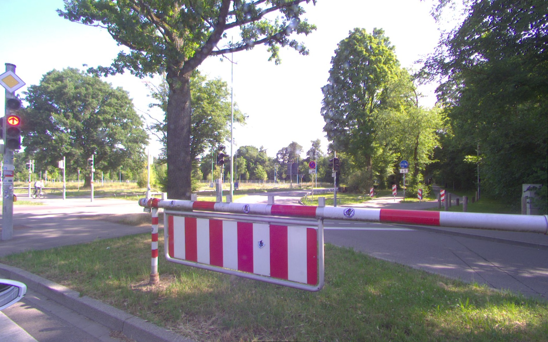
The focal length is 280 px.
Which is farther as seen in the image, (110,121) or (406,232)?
(110,121)

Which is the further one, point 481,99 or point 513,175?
point 513,175

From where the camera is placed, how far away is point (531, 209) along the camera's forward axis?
11664 millimetres

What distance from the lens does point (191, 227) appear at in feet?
28.1

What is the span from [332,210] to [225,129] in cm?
1507

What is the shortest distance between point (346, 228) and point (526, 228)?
6.03m

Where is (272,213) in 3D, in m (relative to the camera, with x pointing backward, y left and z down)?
(-14.61, 0.12, 1.85)

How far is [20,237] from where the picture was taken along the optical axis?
711 centimetres

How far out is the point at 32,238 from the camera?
6.95 meters

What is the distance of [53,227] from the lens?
8.50m

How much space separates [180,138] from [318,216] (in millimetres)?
7485

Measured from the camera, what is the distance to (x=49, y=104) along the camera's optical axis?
146ft

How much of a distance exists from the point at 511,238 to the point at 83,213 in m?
15.8

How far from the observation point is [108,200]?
72.4 feet

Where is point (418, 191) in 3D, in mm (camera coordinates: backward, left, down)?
(-21114, -10868, 1148)

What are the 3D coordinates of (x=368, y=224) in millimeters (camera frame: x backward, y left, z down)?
(-11330, -3822, 1893)

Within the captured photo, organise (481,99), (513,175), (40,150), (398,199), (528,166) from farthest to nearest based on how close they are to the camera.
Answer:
(40,150), (398,199), (513,175), (528,166), (481,99)

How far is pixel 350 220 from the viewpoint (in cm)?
1269

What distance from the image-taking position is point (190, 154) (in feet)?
35.5

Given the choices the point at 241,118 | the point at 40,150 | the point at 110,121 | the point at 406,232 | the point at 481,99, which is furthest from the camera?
the point at 110,121

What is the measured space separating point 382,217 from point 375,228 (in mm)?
3312

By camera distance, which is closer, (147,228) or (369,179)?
(147,228)

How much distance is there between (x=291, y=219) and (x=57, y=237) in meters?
8.04
